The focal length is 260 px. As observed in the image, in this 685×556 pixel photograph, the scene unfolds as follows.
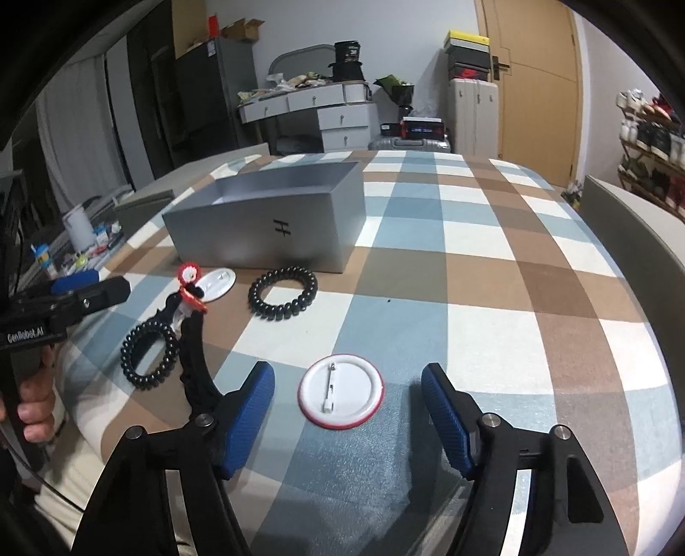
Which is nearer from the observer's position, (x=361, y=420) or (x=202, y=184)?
(x=361, y=420)

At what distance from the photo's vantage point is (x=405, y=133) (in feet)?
4.034

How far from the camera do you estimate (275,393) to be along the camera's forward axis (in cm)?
12.9

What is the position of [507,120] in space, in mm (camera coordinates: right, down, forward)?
(1228, -1376, 1439)

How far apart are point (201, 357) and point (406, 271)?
154 millimetres

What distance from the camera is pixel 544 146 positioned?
1440 mm

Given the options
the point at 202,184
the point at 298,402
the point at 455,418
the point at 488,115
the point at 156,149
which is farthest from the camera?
the point at 156,149

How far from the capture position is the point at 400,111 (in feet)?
5.091

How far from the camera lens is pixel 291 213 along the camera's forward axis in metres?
0.174

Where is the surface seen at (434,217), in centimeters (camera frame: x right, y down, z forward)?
(9.0, -8.5, 26.1)

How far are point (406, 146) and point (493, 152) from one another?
0.586 metres

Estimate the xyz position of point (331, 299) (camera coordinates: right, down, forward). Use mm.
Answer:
(-12, 1, 180)

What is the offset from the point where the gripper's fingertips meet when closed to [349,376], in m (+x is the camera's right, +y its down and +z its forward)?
(-0.001, 0.004, 0.003)

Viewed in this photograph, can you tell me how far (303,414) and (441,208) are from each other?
0.256 meters

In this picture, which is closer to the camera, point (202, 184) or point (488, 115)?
point (202, 184)

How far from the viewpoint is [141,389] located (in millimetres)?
130

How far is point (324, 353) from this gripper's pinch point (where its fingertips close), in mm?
23

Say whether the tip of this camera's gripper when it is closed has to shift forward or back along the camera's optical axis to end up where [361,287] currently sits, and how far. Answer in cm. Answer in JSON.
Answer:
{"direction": "forward", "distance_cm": 5.7}

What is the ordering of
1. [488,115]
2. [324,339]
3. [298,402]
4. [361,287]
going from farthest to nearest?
[488,115], [361,287], [324,339], [298,402]

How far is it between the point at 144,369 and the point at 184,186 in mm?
450

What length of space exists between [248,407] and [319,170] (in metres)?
0.228

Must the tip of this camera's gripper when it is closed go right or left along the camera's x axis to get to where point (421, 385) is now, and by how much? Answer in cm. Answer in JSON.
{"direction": "right", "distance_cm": 3.5}

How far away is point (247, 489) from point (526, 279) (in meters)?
0.226

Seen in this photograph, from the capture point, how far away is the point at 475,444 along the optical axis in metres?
0.065

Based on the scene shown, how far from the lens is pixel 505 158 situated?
5.425 ft

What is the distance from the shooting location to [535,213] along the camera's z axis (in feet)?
0.857

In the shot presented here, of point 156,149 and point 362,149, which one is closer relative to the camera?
point 362,149
